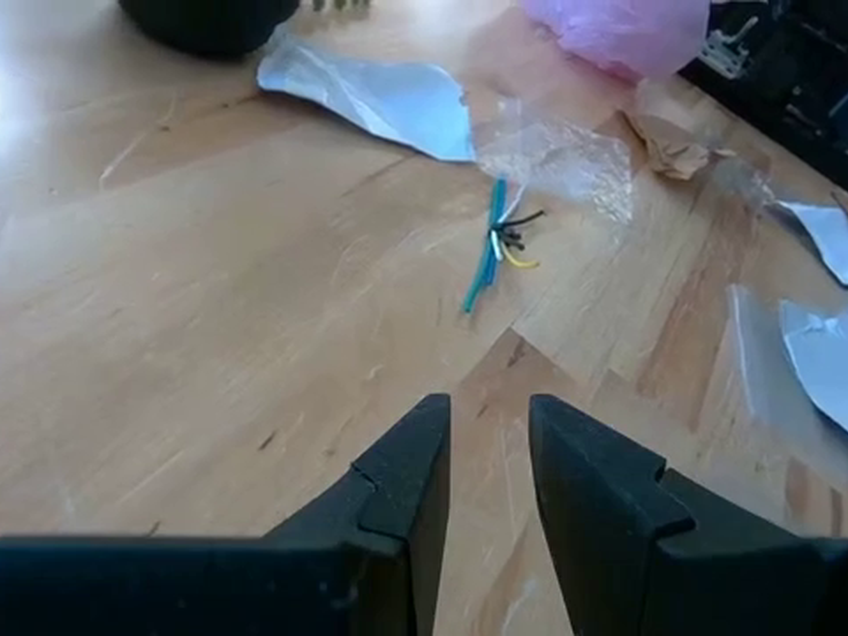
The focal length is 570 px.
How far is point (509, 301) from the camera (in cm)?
24.3
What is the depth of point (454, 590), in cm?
15.4
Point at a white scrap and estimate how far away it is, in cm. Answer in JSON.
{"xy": [394, 98], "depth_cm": 29.5}
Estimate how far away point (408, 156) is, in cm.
28.4
